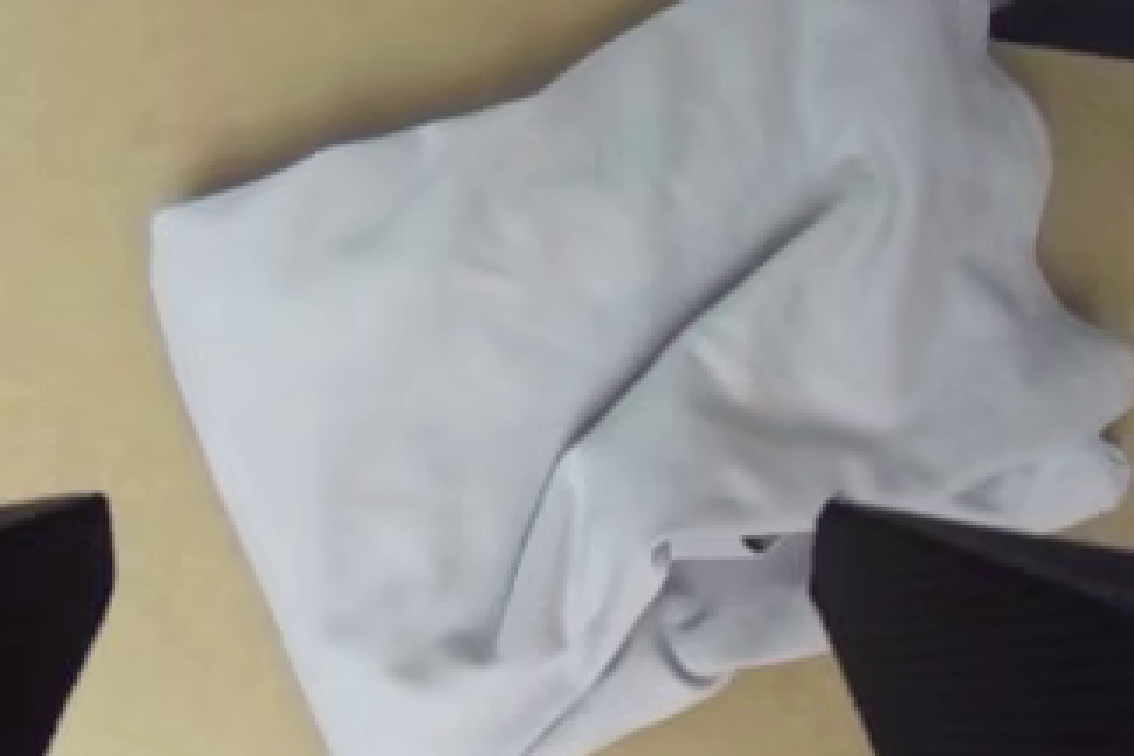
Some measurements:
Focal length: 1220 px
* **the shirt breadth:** 19.7 centimeters
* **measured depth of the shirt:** 36.4 centimeters
